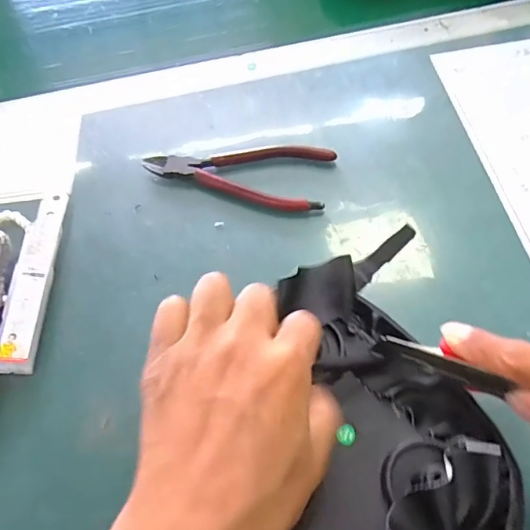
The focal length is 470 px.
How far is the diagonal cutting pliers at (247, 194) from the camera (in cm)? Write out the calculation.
Edge pixels: (142, 160), (334, 160)
Physical span parallel to the image plane ≈ 15.9 cm
Apparent span = 334 - 142 = 192 px
Depth = focal length · physical span / apparent span = 470 · 15.9 / 192 = 38.9 cm
